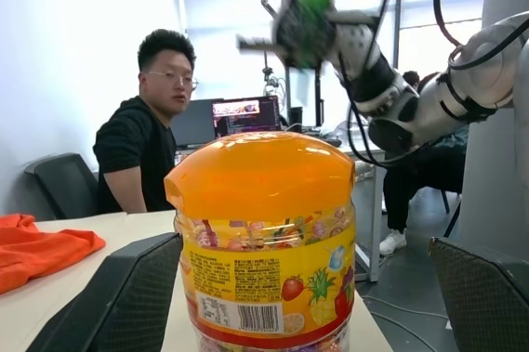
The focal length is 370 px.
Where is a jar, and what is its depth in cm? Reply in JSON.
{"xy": [266, 219], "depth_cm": 21.6}
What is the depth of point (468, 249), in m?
0.08
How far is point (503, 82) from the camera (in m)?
0.35
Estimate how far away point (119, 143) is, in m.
0.98
